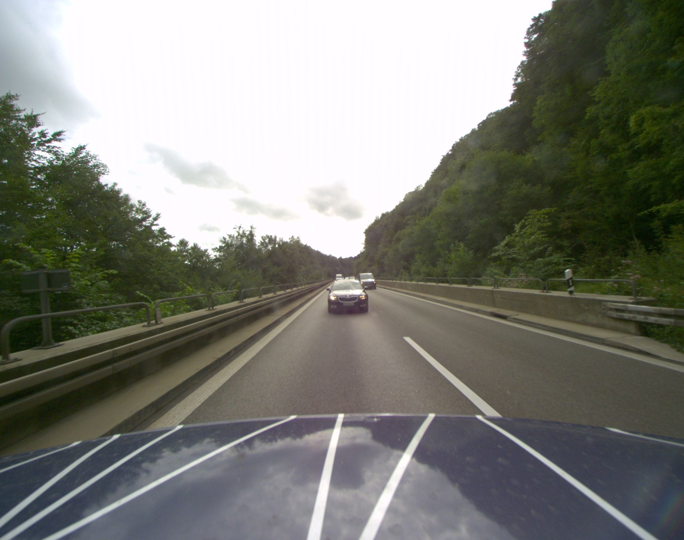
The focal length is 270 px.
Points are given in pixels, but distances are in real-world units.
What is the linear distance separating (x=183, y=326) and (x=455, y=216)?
2848cm

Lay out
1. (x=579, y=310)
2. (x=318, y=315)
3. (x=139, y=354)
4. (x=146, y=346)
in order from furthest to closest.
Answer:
(x=318, y=315) > (x=579, y=310) > (x=146, y=346) > (x=139, y=354)

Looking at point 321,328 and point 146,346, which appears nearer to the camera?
point 146,346

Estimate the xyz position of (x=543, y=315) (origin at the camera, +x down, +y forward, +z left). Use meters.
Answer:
(1.32, 7.81, -5.90)

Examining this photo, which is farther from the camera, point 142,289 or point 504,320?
point 142,289

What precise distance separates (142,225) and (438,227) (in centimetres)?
3119

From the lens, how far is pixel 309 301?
18.5 metres

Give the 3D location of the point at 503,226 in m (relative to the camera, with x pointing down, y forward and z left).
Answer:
(-3.69, 23.39, -13.95)

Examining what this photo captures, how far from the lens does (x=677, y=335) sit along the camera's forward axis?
5035 millimetres

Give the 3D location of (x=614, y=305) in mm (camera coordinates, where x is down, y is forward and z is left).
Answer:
(783, 5842, -5940)

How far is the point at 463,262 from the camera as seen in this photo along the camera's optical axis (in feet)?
69.4

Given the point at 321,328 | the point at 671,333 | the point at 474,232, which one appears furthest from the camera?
the point at 474,232

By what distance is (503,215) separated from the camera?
22.2m

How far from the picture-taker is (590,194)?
1998 cm

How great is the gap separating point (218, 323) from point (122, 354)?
8.14 ft

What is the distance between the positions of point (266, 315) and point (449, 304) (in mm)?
8650

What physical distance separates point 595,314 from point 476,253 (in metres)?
20.4

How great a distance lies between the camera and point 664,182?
12637 millimetres

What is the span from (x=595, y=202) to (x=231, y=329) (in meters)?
22.5

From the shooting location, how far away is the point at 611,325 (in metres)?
5.87

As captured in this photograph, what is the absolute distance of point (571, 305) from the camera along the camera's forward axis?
6.90 meters

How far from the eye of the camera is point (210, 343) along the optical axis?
19.6 ft

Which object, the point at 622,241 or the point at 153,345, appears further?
the point at 622,241
